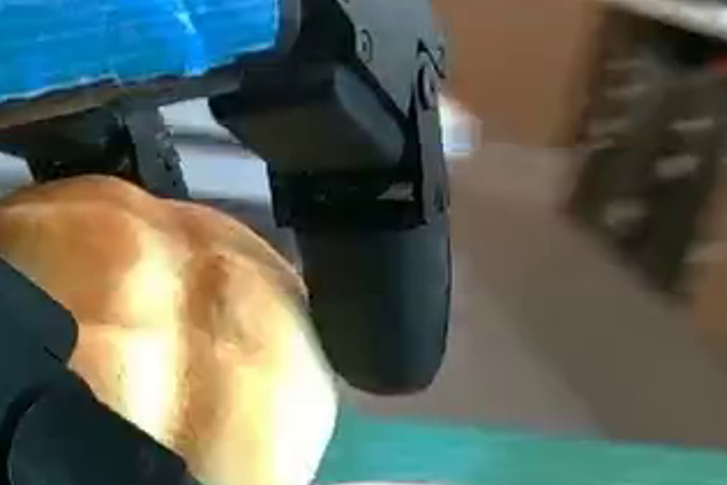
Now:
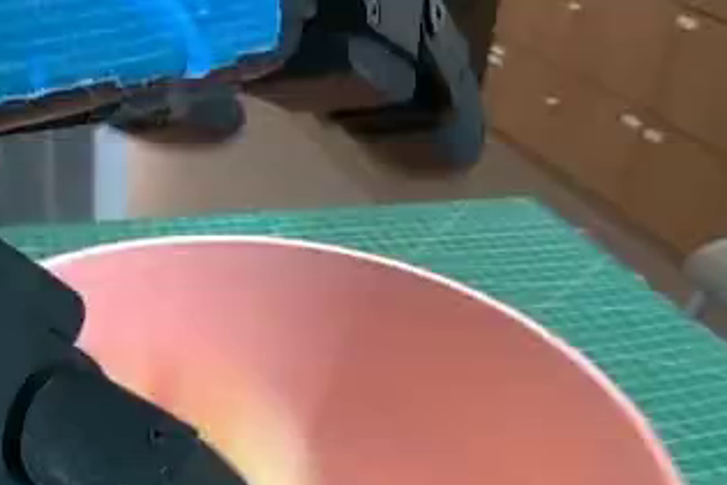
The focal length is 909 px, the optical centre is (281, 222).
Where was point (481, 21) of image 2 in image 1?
[696, 218]
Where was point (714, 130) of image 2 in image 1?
out of view
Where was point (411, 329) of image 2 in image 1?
out of view
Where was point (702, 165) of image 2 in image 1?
out of view
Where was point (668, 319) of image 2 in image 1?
out of view
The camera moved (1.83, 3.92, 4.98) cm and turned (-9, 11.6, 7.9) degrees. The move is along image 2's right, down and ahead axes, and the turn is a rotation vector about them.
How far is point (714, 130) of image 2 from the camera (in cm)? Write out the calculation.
Same point in image 1: out of view, so can't triangulate
Estimated depth ≈ 200.2 cm
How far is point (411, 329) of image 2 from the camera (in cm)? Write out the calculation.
Same point in image 1: out of view, so can't triangulate
Estimated depth ≈ 28.4 cm
